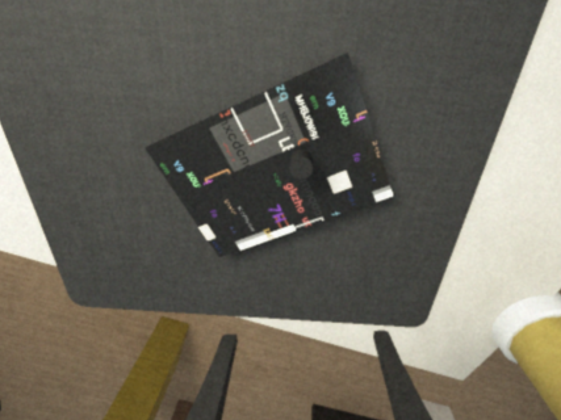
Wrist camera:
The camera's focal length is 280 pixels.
Is the gap between the camera and the book at 256,152 smaller than 40 centimetres? Reply YES or NO.
Answer:
YES
Determine whether the point at 256,163 is positioned at a distance of less than 10 centimetres from the camera. Reply YES or NO.
Answer:
NO
Give me the range from the camera to the point at 367,378. Round it. Spell it out.
Answer:
one hundred seventy-two centimetres
How far off is the point at 283,155 from whoever took this picture? Round it. Spell it out.
Answer:
twenty-three centimetres
Need to know how much deeper the point at 364,404 is than the point at 392,269. Round it. Spell it out.
Answer:
one hundred fifty-six centimetres
What is the distance between the camera and the point at 132,83? Round it. Spell it out.
Answer:
twenty-three centimetres
